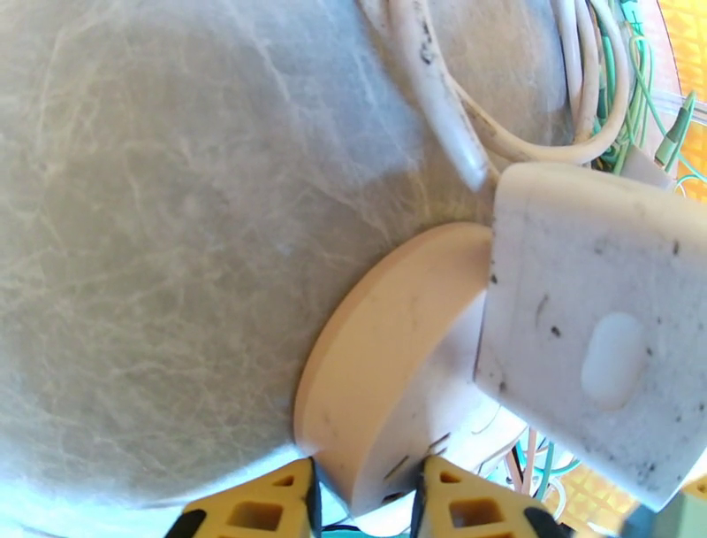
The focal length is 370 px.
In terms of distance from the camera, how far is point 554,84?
11.1 cm

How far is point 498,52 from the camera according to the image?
0.291 feet

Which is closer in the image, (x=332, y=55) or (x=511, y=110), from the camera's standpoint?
(x=332, y=55)

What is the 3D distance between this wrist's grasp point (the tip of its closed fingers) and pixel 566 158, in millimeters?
110

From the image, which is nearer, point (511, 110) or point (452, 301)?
point (452, 301)

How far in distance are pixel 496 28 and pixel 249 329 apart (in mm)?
108

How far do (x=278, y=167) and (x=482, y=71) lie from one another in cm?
6.7

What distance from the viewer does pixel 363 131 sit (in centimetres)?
7.5

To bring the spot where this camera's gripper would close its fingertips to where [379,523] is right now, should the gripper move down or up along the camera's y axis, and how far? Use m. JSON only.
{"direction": "down", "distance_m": 0.023}

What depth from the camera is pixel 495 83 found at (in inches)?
3.64

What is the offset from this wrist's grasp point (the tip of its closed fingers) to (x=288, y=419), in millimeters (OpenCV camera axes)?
(-20, -12, 3)

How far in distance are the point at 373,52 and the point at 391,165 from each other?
2.7 cm

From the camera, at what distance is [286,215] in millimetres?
72

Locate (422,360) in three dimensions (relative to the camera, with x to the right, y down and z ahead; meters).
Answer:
(0.013, 0.015, 0.069)

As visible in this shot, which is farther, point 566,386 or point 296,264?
point 296,264

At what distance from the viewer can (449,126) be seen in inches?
2.93

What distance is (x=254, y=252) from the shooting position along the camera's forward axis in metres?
0.071

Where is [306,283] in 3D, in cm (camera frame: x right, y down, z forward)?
(-1.1, 0.0, 8.1)

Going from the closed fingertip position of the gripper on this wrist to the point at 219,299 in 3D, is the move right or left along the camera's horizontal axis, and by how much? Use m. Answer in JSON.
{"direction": "left", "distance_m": 0.029}

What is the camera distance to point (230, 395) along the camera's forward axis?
0.080m

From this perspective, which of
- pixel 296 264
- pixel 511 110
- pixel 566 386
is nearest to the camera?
pixel 566 386

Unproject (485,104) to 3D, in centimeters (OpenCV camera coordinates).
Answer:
(3.7, -5.1, 9.3)

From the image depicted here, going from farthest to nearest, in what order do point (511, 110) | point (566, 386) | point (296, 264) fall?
point (511, 110) → point (296, 264) → point (566, 386)

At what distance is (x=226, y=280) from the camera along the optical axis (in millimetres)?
70

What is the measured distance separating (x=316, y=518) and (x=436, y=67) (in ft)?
0.347

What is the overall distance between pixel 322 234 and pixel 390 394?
0.117 ft

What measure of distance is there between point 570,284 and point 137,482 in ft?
0.347
